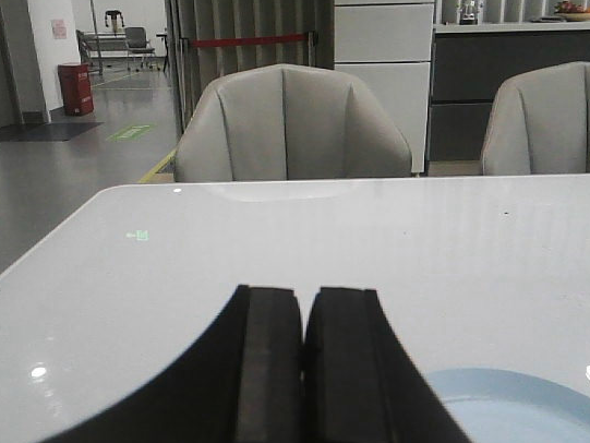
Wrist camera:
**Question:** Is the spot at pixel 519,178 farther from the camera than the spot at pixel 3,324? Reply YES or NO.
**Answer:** YES

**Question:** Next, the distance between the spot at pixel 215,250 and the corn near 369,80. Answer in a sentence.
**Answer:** I can't see the corn here.

